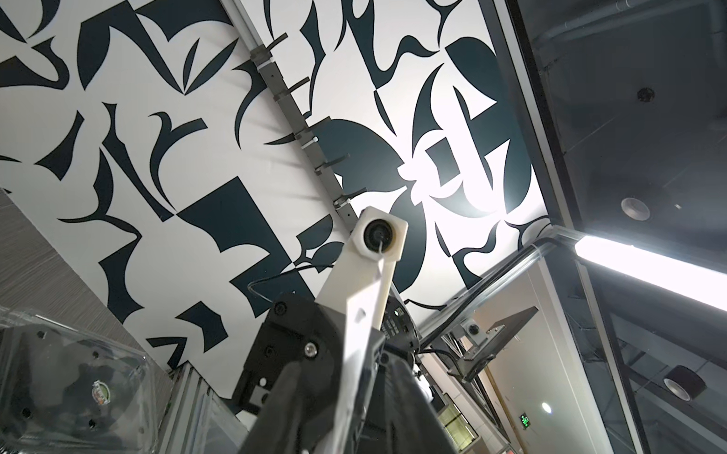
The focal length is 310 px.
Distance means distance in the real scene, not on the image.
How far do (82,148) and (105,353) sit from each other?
0.362 m

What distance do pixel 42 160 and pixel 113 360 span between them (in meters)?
0.382

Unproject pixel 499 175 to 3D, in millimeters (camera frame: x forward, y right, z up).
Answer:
(801, 334, 124)

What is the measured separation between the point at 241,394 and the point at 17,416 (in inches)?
8.97

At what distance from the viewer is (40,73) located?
462 millimetres

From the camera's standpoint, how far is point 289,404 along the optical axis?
0.264ft

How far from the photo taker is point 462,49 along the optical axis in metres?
0.697

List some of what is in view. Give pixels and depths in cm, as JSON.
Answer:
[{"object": "dark avocado box", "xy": [45, 397], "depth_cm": 27.0}]

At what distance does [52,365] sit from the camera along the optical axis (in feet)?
0.951

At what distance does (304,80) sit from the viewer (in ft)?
1.961

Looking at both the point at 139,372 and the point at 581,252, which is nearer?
the point at 139,372

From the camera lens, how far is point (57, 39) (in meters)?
0.459

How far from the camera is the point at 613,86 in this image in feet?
7.460

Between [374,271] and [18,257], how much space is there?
529 millimetres

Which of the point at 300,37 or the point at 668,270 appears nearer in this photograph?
the point at 300,37

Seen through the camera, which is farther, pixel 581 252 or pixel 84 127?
pixel 581 252

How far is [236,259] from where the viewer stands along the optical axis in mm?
640

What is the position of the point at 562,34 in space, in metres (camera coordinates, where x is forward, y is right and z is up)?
(1.988, 1.241, 1.142)
